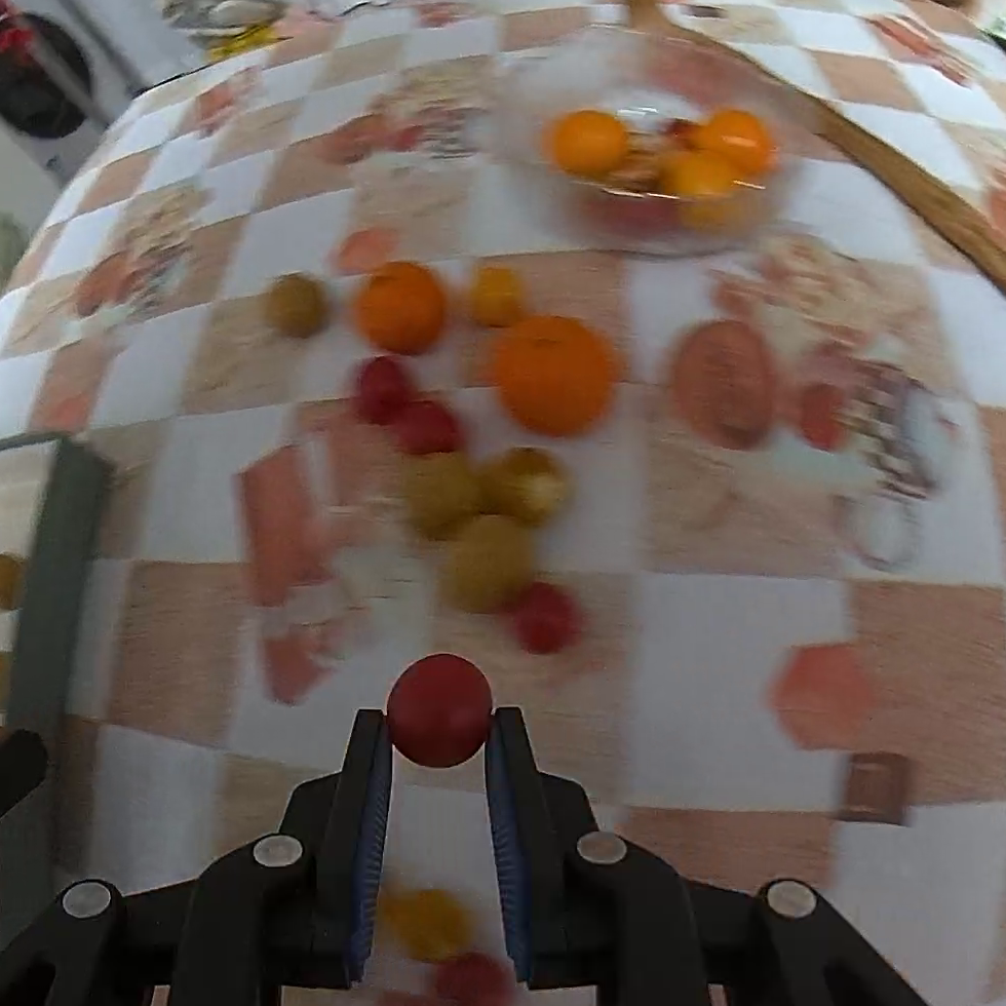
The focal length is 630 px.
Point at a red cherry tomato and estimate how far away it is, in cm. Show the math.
Position in the image: (440, 702)
Edges: (439, 654), (439, 767)
Size in pixels = 767 - 654 = 113 px
True size: about 2.1 cm
Depth = focal length * true size / size in pixels = 630 * 2.1 / 113 = 11.7 cm
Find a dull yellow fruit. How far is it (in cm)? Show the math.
Position in the image: (487, 572)
Edges: (487, 515), (487, 612)
Size in pixels = 612 - 515 = 97 px
True size: about 2.6 cm
Depth = focal length * true size / size in pixels = 630 * 2.6 / 97 = 16.9 cm
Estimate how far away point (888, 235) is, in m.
0.180
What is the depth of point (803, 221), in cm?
19.3
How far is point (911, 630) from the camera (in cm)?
14.5
